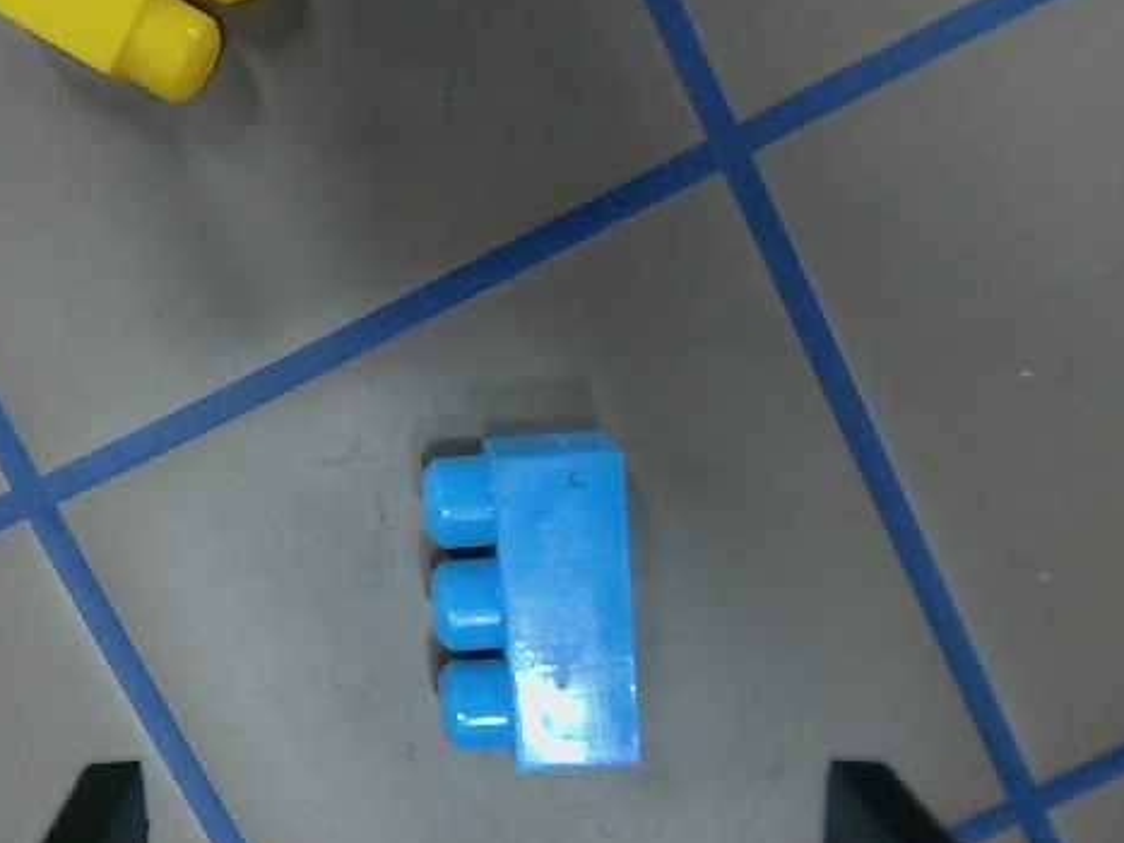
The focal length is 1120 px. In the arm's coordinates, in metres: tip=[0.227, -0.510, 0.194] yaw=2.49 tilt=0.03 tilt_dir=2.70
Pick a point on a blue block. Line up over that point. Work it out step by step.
Blue block: at (540, 617)
Spot straight below the gripper: (437, 515)
Offset right in the picture ≈ 0.030 m
Offset up in the picture ≈ -0.029 m
Picture right, in the arm's axes = (cos(yaw), sin(yaw)) = (cos(2.49), sin(2.49)) = (-0.795, 0.606)
Picture up, in the arm's axes = (-sin(yaw), cos(yaw)) = (-0.606, -0.795)
Move = offset right × picture right + offset up × picture up = 0.030 × (-0.795, 0.606) + (-0.029) × (-0.606, -0.795) = (-0.006, 0.041) m
New position = tip + move = (0.227, -0.510) + (-0.006, 0.041) = (0.221, -0.469) m
Length of the move = √((-0.006)² + 0.041²) = 0.041 m
Lined up to begin with (within 0.02 m)? 0.041 ≥ 0.02, so no
